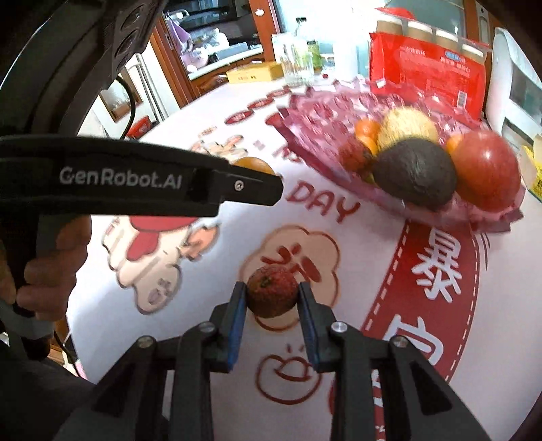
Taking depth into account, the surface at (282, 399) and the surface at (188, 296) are 4.6 inches apart.
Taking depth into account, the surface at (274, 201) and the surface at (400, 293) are 4.6 inches apart.
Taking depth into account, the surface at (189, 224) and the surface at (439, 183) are 9.1 inches apart.
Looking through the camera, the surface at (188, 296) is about 6.6 inches away.
